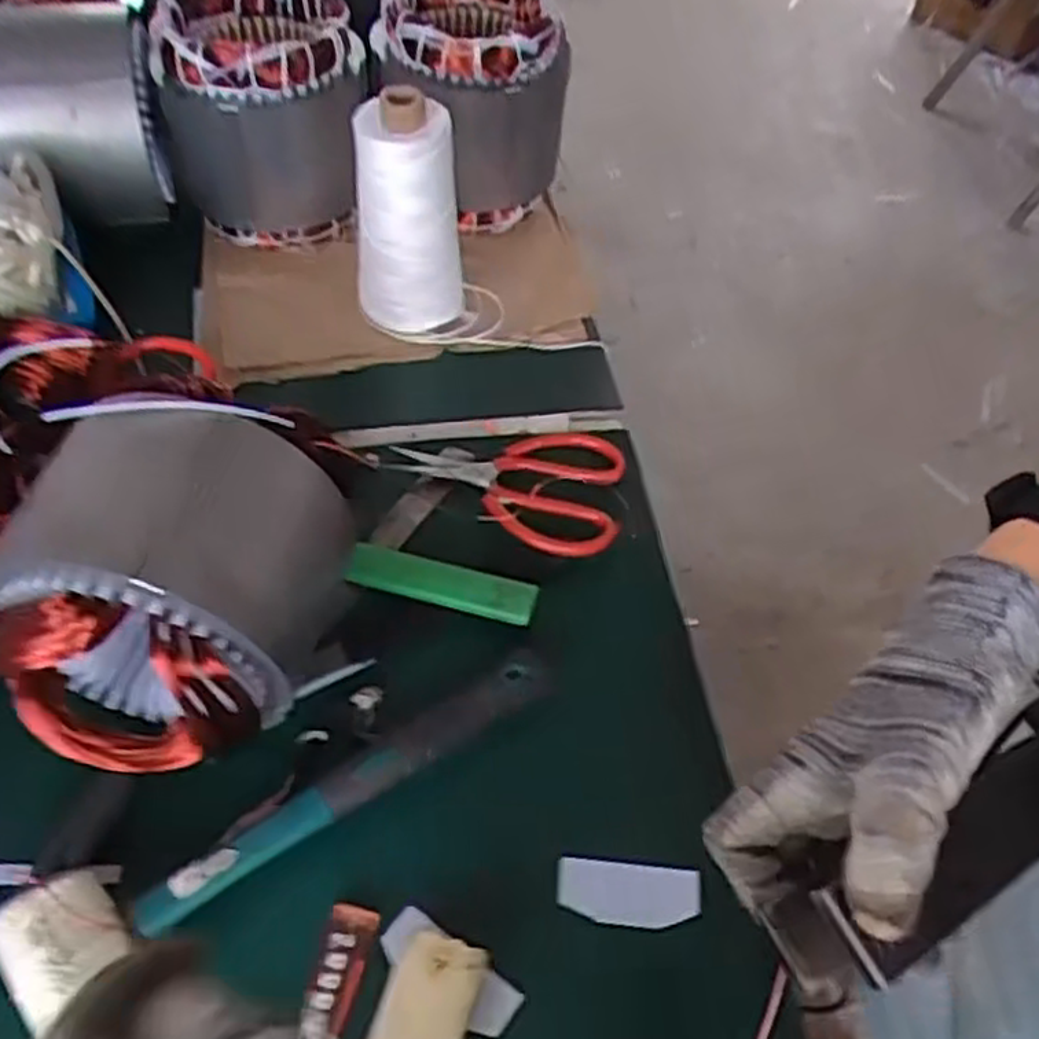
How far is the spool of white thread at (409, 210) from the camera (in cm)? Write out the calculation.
Endpoints: (396, 86), (414, 335)
Actual size ≈ 17.1 cm
Size in the image = √((414 - 396)² + (335 - 86)²) = 250 px
Focal length ≈ 950 px
Distance from the camera = focal length · actual size / size in the image = 950 · 17.1 / 250 = 65.0 cm
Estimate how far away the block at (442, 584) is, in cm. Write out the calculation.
Endpoints: (349, 561), (535, 608)
Actual size ≈ 11.4 cm
Size in the image = √((535 - 349)² + (608 - 561)²) = 192 px
Distance from the camera = focal length · actual size / size in the image = 950 · 11.4 / 192 = 56.4 cm
